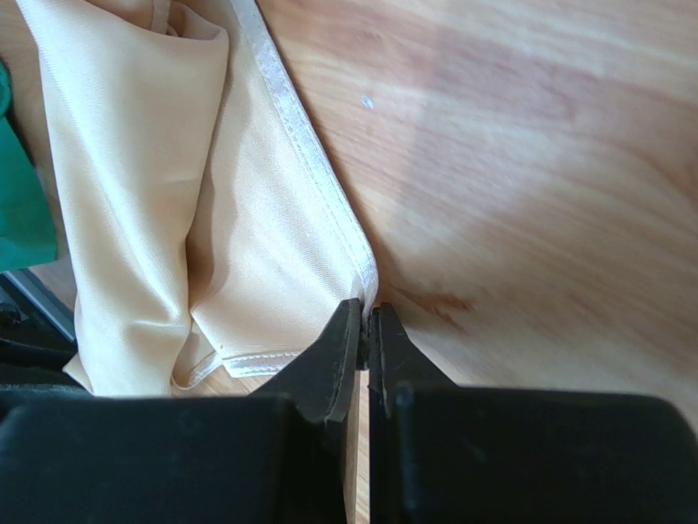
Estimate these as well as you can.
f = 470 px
[request] Distance from camera to pixel (11, 78): does it exceed 48cm?
[reply] no
[request] what is distance of pixel (124, 29) to the camera
(Unit: centimetres) Leave out the unit.
[reply] 13.5
[request] What distance is pixel (190, 140) from the camera at? (Unit: centimetres) Leave out the unit.
[reply] 16.0
[request] For the log: distance between pixel (245, 204) and pixel (11, 78)? (Unit: centimetres) Leave out the unit.
[reply] 20.3
[request] Camera-wise, pixel (245, 204) or pixel (218, 370), which is closer?
[reply] pixel (245, 204)
